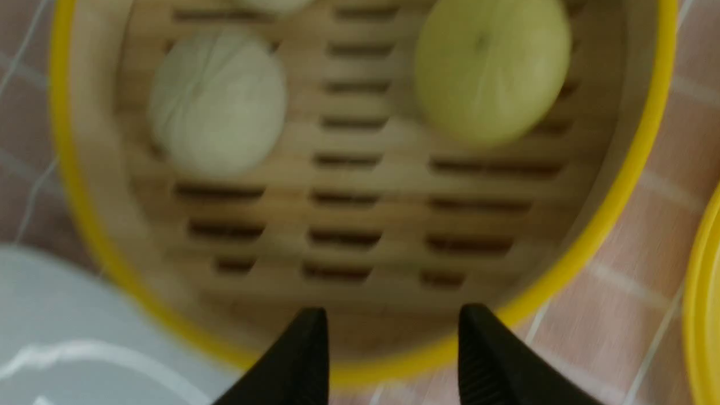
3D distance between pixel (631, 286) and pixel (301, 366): 188 mm
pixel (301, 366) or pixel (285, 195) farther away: Pixel (285, 195)
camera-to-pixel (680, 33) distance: 231 mm
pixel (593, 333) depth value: 226 mm
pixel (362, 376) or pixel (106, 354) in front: Pixel (362, 376)
